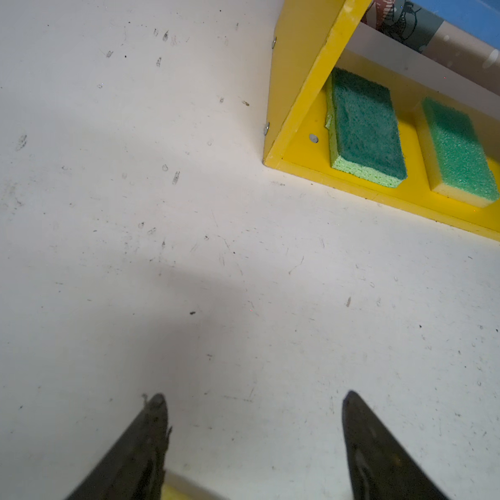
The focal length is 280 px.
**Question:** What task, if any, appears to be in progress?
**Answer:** No definite task is evident, as the gripper is open and holds nothing.

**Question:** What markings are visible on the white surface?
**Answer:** The white surface bears scattered dark scuffs, scratches and specks.

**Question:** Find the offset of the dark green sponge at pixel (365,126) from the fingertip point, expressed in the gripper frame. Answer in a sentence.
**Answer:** Measured from the fingertips in the gripper frame, the dark green sponge at pixel (365,126) lies 10.4 cm right, 6.2 cm up and 21.7 cm forward.

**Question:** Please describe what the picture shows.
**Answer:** An open dark gripper is positioned over a scuffed white surface, with two green-topped sponges resting in a yellow shelf unit at the upper right.

